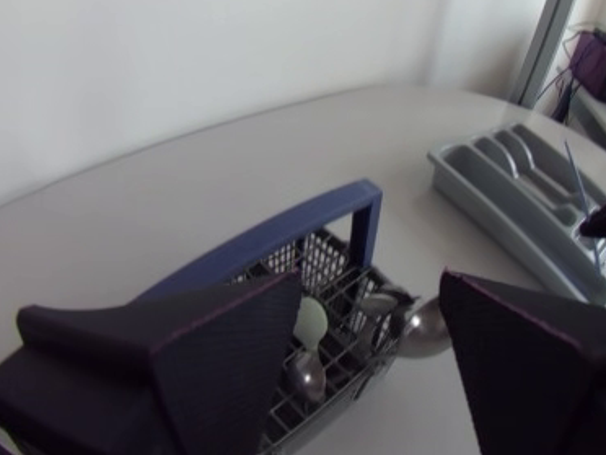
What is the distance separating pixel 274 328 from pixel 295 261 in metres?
0.218

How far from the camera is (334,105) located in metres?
0.720

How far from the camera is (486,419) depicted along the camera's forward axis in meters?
0.073

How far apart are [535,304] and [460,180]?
1.526 feet

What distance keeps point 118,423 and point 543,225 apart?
56.8 centimetres

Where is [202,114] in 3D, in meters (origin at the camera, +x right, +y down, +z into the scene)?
(-0.187, -0.197, 0.634)

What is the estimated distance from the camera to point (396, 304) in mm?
256

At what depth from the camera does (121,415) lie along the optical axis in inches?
1.63

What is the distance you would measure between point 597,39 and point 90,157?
1.519 metres

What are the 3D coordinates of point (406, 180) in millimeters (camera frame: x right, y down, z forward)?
(164, -74, 567)

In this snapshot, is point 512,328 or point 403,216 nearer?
point 512,328

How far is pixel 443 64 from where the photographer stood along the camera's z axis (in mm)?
897

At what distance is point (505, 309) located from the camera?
6.7 centimetres

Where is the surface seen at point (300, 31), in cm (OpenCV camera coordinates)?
(-1.6, -35.9, 61.8)

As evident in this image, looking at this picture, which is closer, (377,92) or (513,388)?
(513,388)

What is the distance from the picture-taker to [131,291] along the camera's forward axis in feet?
1.328

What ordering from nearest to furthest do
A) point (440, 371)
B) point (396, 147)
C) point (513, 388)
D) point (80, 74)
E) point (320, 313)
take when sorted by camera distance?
point (513, 388)
point (320, 313)
point (440, 371)
point (80, 74)
point (396, 147)

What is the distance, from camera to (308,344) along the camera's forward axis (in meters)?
0.228

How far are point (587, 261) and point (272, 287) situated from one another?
520mm

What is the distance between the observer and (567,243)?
435 mm

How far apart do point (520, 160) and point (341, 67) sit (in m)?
0.416

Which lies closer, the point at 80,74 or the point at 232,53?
the point at 80,74

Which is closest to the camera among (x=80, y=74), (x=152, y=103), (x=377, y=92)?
(x=80, y=74)
